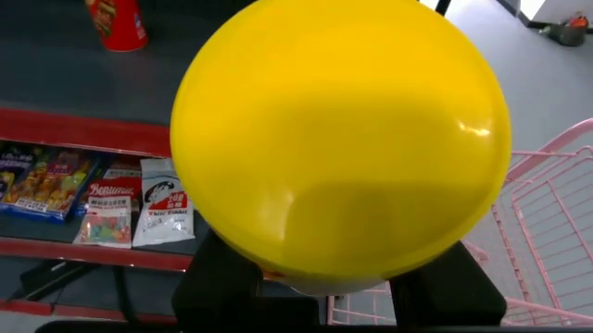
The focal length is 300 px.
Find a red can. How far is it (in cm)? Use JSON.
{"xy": [114, 13], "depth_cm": 41.7}
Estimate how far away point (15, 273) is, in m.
0.984
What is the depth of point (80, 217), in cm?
71.8
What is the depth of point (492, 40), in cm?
257.2
